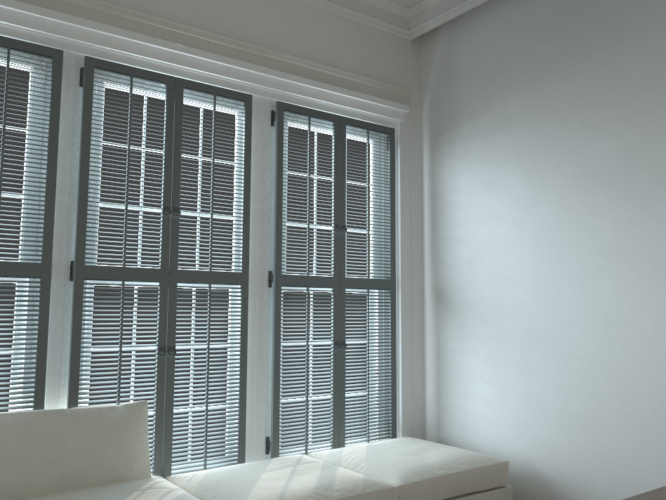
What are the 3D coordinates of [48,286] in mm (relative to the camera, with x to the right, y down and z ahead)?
(-1225, 159, 2693)

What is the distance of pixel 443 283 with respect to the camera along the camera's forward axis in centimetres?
385

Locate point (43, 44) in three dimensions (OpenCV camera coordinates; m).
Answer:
(-1.29, -0.92, 2.79)

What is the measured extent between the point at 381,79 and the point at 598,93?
1378 millimetres

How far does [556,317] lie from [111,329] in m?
2.18

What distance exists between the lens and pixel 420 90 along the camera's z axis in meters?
4.13

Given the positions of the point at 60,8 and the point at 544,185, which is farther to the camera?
the point at 544,185

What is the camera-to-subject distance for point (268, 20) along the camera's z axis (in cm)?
349

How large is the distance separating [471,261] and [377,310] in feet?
2.14

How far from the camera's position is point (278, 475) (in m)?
2.78

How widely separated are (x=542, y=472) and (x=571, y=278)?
1013 mm

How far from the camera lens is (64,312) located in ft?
9.11

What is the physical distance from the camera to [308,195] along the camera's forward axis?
352 centimetres

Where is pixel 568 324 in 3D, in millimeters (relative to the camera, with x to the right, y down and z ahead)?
(1187, 373, 3124)

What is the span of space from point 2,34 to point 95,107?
1.54 feet

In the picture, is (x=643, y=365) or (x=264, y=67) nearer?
(x=643, y=365)

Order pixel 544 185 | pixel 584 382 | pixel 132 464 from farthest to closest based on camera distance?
pixel 544 185 → pixel 584 382 → pixel 132 464

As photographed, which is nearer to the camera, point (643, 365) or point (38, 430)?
point (38, 430)

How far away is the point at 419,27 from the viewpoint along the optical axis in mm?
3999

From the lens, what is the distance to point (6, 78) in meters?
2.66

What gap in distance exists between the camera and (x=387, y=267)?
151 inches

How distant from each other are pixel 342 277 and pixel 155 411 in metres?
1.27

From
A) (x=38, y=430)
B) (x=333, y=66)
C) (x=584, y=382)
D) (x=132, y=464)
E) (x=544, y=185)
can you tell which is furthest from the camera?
(x=333, y=66)
